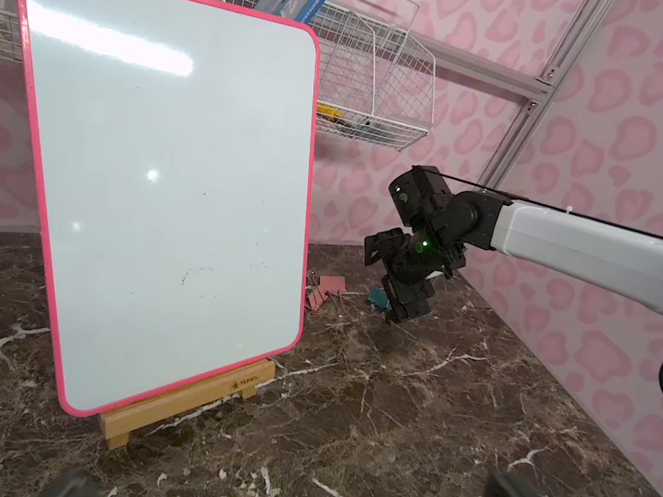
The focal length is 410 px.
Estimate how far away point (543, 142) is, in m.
0.83
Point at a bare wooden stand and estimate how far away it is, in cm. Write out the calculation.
Pixel: (132, 417)
Edges: (102, 433), (275, 374)
Apparent size = √((275 - 102)² + (433 - 374)²) = 183 px
Actual size ≈ 18.5 cm
Distance from the camera = focal length · actual size / apparent size = 410 · 18.5 / 183 = 41.4 cm
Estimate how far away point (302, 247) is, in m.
0.49
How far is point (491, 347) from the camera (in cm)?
74.2
